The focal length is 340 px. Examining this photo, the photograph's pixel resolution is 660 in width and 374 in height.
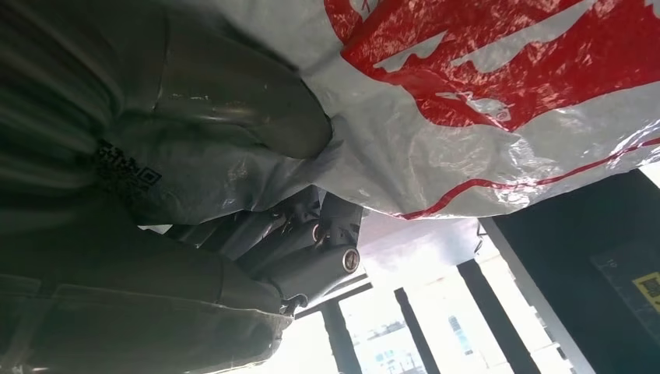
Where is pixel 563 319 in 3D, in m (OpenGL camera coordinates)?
(0.209, -0.114, -0.294)

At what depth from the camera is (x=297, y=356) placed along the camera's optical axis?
2154 mm

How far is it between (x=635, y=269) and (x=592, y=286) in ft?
0.139

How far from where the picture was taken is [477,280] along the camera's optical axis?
6.392 ft

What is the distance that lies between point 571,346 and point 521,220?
116 mm

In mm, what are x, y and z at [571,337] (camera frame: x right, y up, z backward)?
(211, -127, -288)

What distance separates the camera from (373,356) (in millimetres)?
2109

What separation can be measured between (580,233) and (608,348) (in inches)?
4.02

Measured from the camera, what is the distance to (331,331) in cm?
206.0

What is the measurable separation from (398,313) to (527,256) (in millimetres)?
1979

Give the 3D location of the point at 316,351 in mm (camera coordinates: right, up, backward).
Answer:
(-78, -1025, -2133)

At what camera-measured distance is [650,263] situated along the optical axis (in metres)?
0.303

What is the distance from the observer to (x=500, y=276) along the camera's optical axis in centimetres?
210.5

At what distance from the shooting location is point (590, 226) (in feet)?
1.067

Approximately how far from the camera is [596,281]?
0.996 ft

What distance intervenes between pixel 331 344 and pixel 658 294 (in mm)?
1960

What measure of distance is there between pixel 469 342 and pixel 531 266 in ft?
6.669

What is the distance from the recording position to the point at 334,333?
2.051 metres
